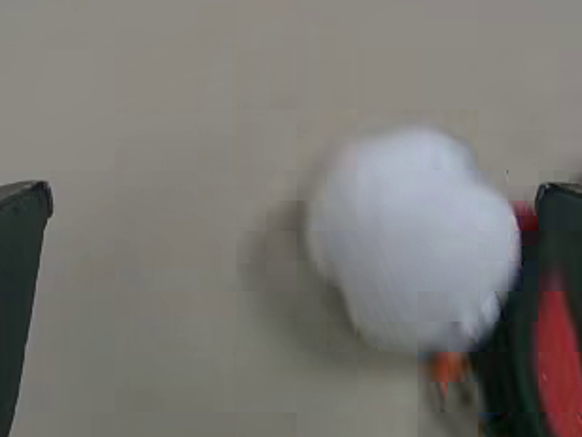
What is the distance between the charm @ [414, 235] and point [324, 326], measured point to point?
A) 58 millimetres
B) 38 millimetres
B)
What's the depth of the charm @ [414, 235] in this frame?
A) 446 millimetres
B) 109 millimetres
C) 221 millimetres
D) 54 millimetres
C)
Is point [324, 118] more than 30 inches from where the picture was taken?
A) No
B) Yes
A)
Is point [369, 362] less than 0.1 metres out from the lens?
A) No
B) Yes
A)
